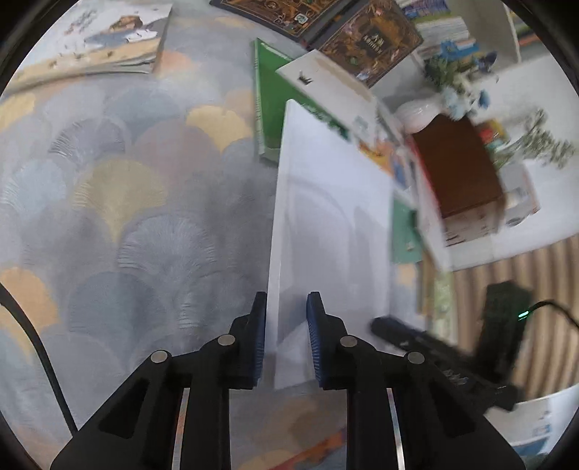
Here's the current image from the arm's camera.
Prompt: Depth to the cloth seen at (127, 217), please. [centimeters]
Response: 9.3 centimeters from the camera.

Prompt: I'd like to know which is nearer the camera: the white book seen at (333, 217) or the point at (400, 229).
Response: The white book seen at (333, 217) is the nearer one.

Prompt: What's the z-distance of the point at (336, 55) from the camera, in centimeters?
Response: The point at (336, 55) sits about 33.2 centimeters away.

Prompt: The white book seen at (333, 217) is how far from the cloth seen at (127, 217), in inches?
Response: Roughly 5.7 inches in a straight line.

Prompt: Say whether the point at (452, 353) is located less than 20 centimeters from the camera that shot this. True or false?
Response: True

